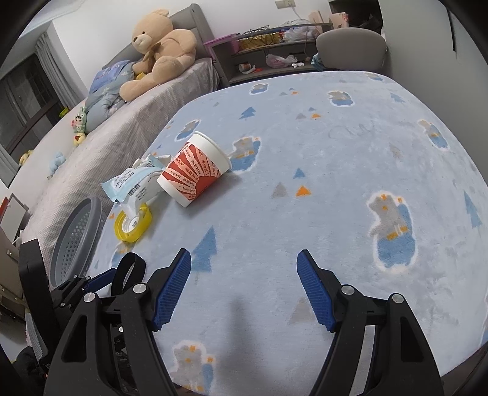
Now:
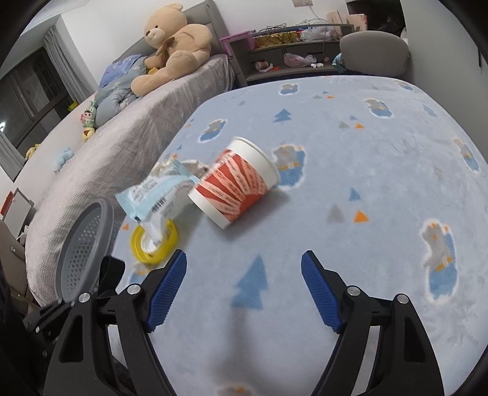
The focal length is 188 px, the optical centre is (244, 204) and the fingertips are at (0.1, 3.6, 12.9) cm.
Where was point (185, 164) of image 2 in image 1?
[159, 159]
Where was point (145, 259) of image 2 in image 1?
[124, 238]
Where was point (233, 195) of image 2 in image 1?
[189, 177]
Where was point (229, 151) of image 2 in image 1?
[187, 143]
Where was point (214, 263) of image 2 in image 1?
[178, 237]
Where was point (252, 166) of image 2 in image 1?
[204, 153]
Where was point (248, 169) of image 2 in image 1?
[201, 156]
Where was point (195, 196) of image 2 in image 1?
[161, 181]
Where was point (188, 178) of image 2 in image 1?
[160, 169]
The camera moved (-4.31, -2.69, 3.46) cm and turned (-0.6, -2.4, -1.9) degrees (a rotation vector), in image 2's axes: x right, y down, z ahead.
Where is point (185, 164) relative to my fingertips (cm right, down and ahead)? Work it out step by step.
In image 1: (159, 159)
Lens distortion: too large to triangulate
Depth by eye ≈ 26.7 cm
Right of the camera ≈ -8.8 cm
Down from the camera ≈ -5.9 cm
From the fingertips = (right, down, depth) - fingertips = (-8.8, -5.9, 26.7) - (0.1, 3.6, 12.9) = (-8.9, -9.5, 13.8) cm
Between the fingers? no
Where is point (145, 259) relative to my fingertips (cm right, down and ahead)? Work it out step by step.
In image 1: (124, 238)
Lens distortion: large, but it mostly cancels out here
Corrected for the turn = (124, 238) rotated by (0.6, 2.4, 1.9) degrees = (134, 231)
Disparity in y = 231 - 259 = -28 px
Pixels from centre = 231 - 204 = 27 px
Depth = (focal length × move down - pixels from centre × move ahead) / disparity = (188 × (-2.69) - 27 × 3.46) / (-28) = (-505.72 - 93.42) / (-28) = -599.14 / (-28) = 21.4 cm
Right of the camera ≈ -13.0 cm
Down from the camera ≈ 7.4 cm
From the fingertips = (right, down, depth) - fingertips = (-13.0, 7.4, 21.4) - (0.1, 3.6, 12.9) = (-13.1, 3.8, 8.5) cm
Between the fingers? no
